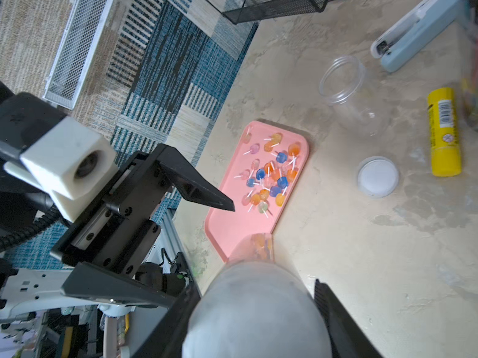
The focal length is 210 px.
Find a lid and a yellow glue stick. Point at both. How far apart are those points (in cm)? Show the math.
Lid: at (377, 168), depth ≈ 30.0 cm
Yellow glue stick: at (446, 161), depth ≈ 23.1 cm
Gap across the image ≈ 3.8 cm
Depth gap = 30.0 - 23.1 = 6.9 cm
Distance = √(gap across the image² + depth gap²) = √(3.8² + 6.9²) = 7.9 cm
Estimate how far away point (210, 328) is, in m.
0.07
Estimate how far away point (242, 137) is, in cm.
54.4
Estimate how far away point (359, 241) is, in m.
0.29
